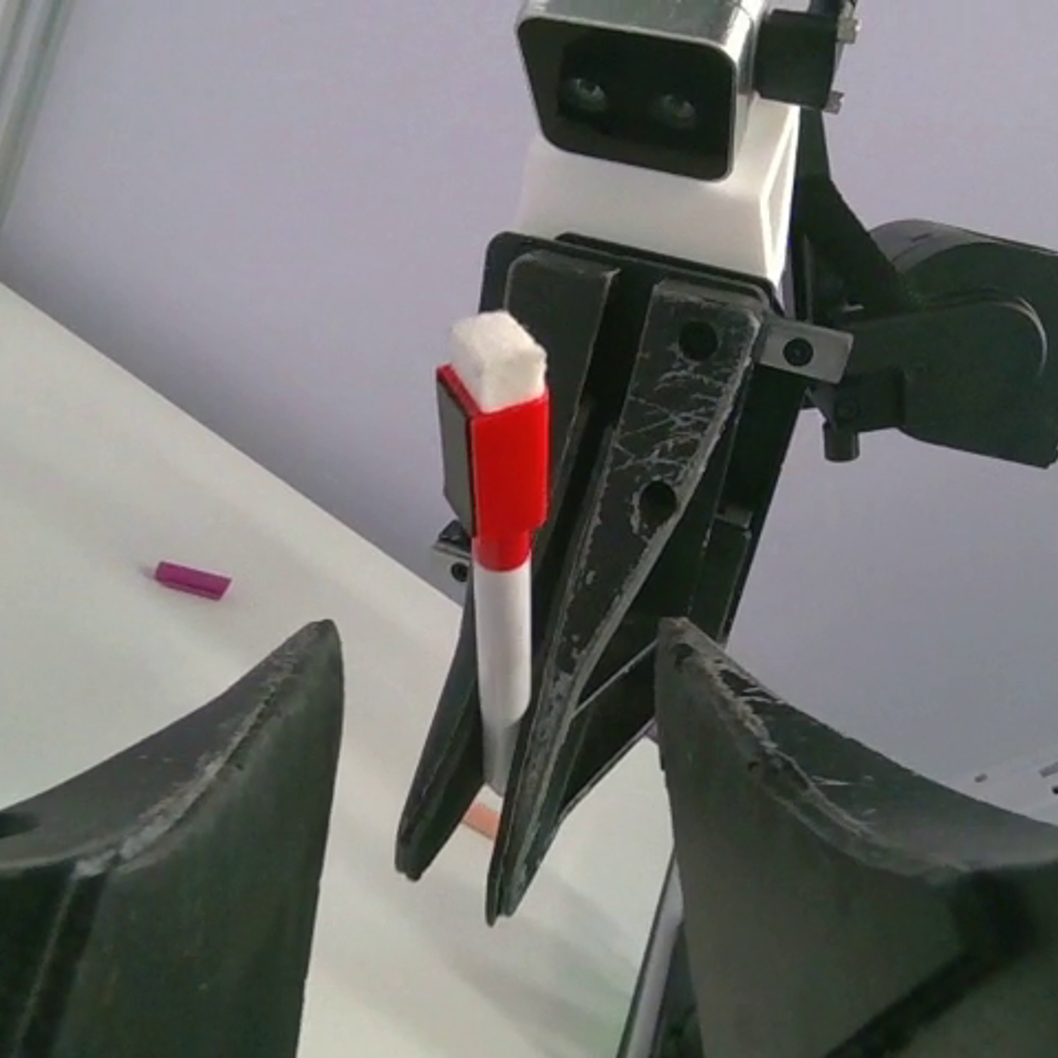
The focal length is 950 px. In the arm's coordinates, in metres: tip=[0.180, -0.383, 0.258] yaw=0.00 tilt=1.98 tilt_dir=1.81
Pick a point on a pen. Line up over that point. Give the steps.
Pen: at (494, 402)
Where the gripper would land: (499, 644)
Gap right in the image ≈ -0.021 m
Gap up in the image ≈ -0.012 m (measured in the arm's xy plane; from this camera angle, the point appears above the landing spot)
Image right, in the arm's axes = (cos(yaw), sin(yaw)) = (cos(0.00), sin(0.00)) = (1.000, 0.000)
Image up, in the arm's axes = (-sin(yaw), cos(yaw)) = (0.000, 1.000)
Move = gap right · image right + gap up · image up = -0.021 · (1.000, 0.000) + (-0.012) · (0.000, 1.000) = (-0.021, -0.012) m
New position = tip + move = (0.180, -0.383) + (-0.021, -0.012) = (0.159, -0.395) m
Length of the move = √((-0.021)² + (-0.012)²) = 0.024 m
Lined up before moving (within 0.02 m)? 0.024 ≥ 0.02, so no
